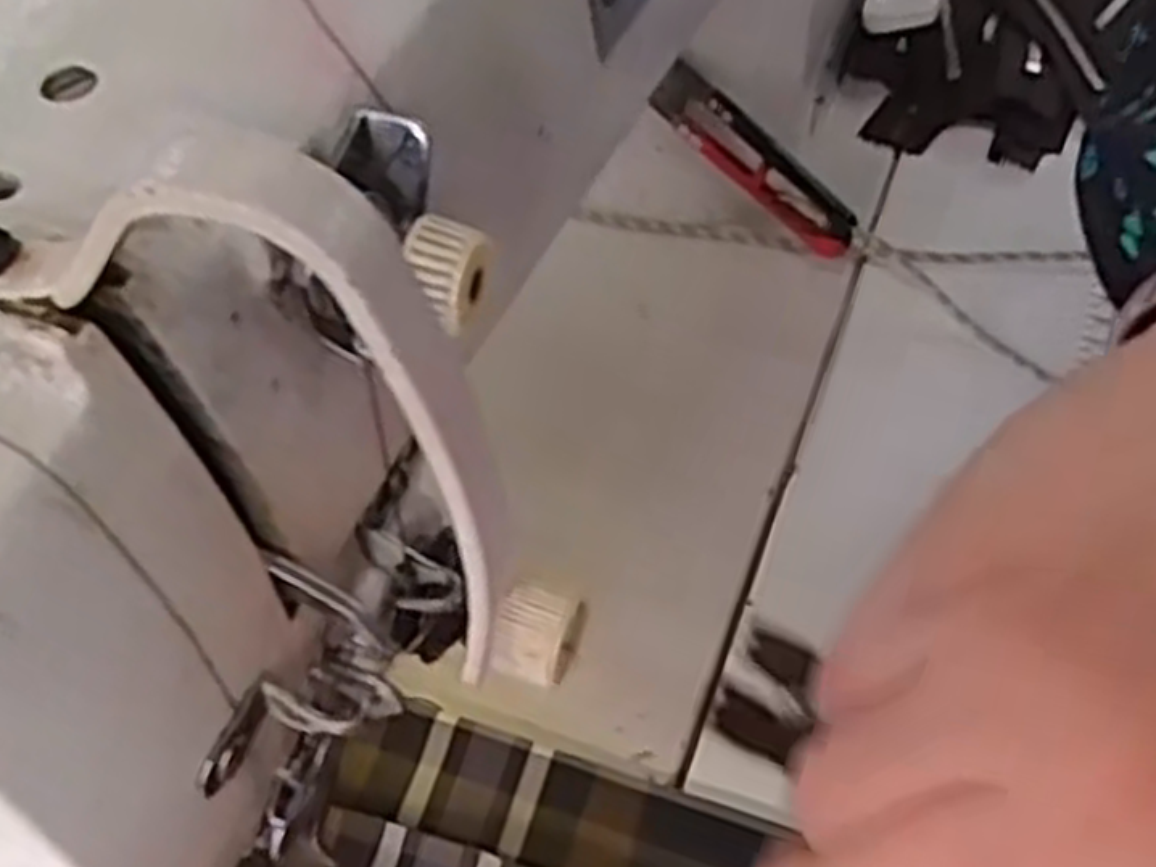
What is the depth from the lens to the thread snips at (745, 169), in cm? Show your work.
Edges: (663, 78), (849, 251)
True size parallel to the image plane ≈ 8.2 cm
Size in pixels = √((849 − 663)² + (251 − 78)²) = 254 px
Focal length ≈ 1270 px
Distance = focal length × true size ÷ size in pixels = 1270 × 8.2 ÷ 254 = 41.0 cm
